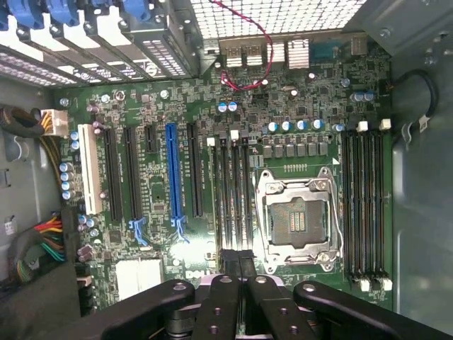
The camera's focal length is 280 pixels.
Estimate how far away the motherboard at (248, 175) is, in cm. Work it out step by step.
Actual size: about 31.5 cm
Endpoints: (65, 177), (390, 175)
Size in the image = sqrt((390 - 65)^2 + (177 - 175)^2) = 325 px
Depth = focal length * actual size / size in the image = 280 * 31.5 / 325 = 27.1 cm
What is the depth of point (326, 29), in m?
0.222
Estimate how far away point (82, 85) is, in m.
0.267
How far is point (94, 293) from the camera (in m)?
0.289
